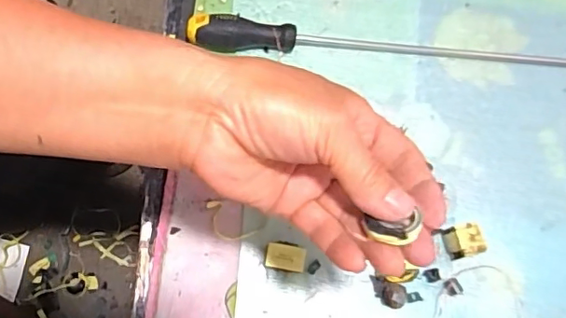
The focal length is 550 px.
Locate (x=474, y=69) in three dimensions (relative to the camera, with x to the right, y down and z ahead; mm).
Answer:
(170, -80, 526)

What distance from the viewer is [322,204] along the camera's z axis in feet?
0.956

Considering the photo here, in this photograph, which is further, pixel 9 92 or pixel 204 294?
pixel 204 294

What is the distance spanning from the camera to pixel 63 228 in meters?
0.717

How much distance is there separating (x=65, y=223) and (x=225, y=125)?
1.805 ft

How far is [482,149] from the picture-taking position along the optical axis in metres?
0.506

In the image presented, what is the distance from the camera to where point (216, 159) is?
0.844ft

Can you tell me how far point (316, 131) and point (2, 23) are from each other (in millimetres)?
158

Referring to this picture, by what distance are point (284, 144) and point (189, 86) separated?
0.051 meters

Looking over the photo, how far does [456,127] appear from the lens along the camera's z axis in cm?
50.9

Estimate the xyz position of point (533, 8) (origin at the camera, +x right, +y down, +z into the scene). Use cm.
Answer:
(23.2, -14.0, 55.5)

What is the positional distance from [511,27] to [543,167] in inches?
5.37

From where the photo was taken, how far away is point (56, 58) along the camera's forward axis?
0.252m

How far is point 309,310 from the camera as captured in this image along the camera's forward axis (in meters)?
0.442

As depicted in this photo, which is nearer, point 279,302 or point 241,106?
point 241,106

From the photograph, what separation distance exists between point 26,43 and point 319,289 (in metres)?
0.296

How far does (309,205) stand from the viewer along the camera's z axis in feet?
0.960

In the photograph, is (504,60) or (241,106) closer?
(241,106)

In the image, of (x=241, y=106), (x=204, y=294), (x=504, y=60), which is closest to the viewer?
(x=241, y=106)

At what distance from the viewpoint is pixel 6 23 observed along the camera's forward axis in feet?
0.829

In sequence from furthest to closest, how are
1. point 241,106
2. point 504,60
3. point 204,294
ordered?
point 504,60, point 204,294, point 241,106

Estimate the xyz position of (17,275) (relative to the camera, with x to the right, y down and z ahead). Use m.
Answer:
(-0.357, 0.156, 0.692)

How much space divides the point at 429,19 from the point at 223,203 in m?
0.261
